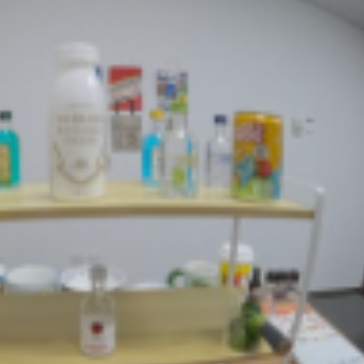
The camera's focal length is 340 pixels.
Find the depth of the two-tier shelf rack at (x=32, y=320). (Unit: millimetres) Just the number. 374
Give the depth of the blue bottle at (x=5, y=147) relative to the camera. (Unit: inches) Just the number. 14.4
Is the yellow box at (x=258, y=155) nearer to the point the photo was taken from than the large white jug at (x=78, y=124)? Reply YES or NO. NO
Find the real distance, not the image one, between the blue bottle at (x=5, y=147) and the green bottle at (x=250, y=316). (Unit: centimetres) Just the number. 35.1
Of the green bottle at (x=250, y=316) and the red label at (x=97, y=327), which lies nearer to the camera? red label
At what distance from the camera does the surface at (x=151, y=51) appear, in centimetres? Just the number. 208.3
